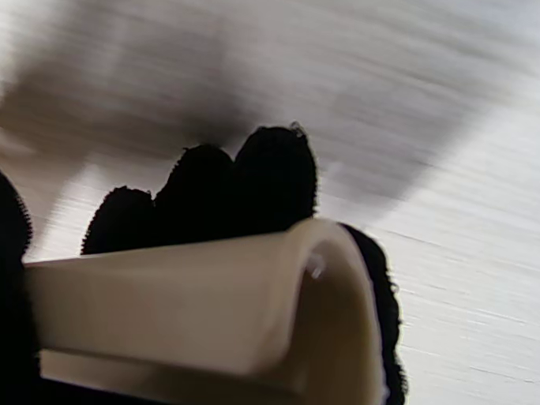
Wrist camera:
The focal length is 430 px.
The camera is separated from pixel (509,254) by 15.5 cm.
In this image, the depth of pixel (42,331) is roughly 6.7 cm.
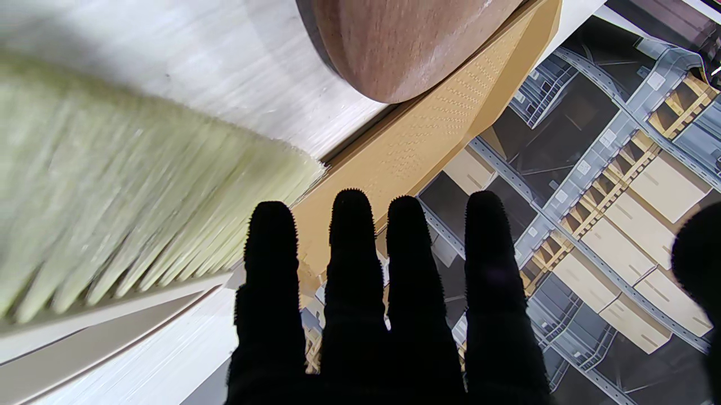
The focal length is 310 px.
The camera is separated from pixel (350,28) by 10.7 cm.
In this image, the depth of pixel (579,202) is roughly 62.4 cm.
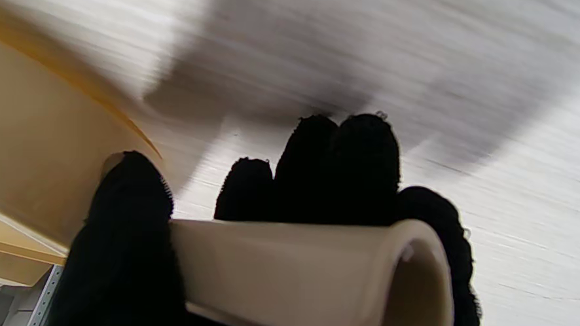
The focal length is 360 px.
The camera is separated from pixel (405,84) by 9.6 cm.
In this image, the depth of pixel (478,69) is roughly 8.7 cm.
